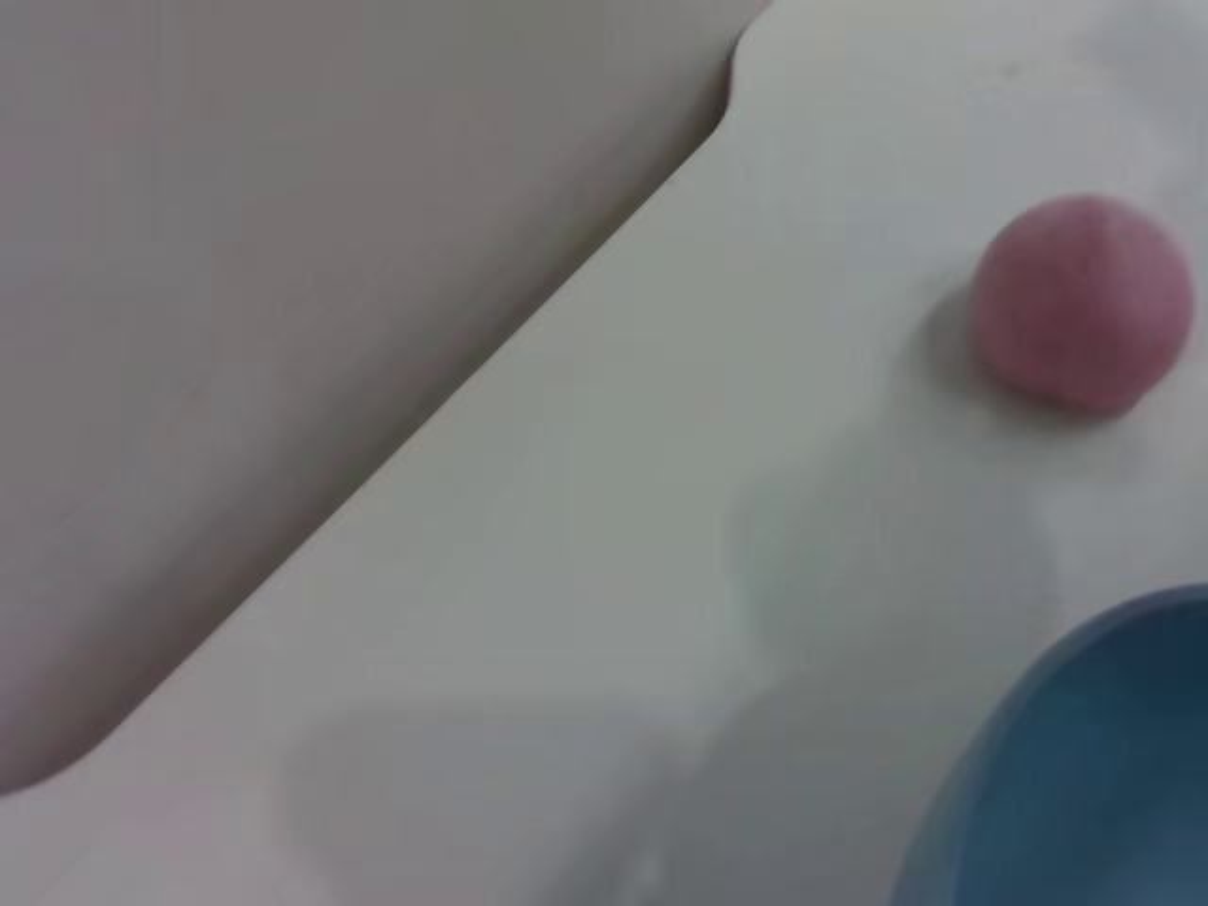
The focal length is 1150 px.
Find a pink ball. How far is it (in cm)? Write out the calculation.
Position in the image: (1084, 293)
Edge pixels: (1050, 397), (1116, 200)
Size in the image = sqrt((1116 - 1050)^2 + (397 - 200)^2) = 208 px
Real size ≈ 6.1 cm
Depth = focal length * real size / size in the image = 1150 * 6.1 / 208 = 33.7 cm
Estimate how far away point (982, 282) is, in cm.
36.3
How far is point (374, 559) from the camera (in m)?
0.36
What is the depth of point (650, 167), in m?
0.47
